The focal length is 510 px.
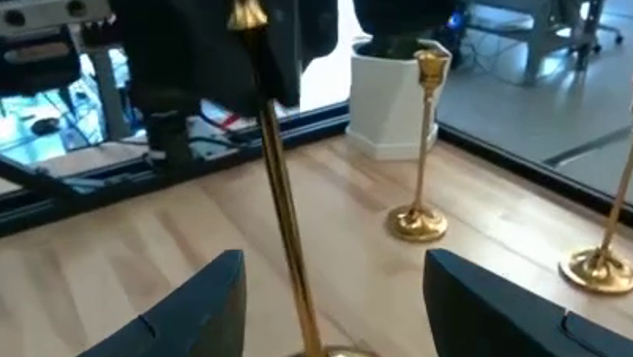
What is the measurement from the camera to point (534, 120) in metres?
2.996

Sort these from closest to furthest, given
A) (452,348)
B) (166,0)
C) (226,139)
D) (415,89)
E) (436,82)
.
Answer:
1. (452,348)
2. (166,0)
3. (436,82)
4. (415,89)
5. (226,139)

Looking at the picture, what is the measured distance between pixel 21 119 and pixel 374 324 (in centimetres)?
277.0

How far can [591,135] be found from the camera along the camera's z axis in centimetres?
280.1

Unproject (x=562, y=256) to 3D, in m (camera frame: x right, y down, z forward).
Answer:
(0.249, 0.079, 0.527)

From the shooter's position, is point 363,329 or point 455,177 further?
point 455,177

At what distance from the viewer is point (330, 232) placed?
1.872ft

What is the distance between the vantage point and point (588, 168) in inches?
98.16

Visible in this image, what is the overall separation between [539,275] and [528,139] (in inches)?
97.17

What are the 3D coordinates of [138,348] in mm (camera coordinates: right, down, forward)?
(-23, 21, 63)

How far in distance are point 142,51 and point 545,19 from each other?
361.8cm

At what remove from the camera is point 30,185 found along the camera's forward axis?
1.894 feet

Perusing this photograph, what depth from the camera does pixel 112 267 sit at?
0.523 metres

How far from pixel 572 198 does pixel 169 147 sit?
0.502 m

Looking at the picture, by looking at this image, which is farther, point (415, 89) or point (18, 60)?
point (415, 89)

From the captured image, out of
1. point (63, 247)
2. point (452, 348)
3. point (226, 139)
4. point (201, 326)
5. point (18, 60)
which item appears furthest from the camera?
point (226, 139)

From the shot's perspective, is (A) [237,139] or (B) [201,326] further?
(A) [237,139]

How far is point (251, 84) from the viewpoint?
0.135 meters

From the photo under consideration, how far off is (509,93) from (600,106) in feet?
1.727

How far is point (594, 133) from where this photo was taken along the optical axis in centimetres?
281.9

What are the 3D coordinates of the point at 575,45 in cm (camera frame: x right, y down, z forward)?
(178.5, -92.1, 361.8)

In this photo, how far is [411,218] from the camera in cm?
57.3

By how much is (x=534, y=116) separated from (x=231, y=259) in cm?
323.0
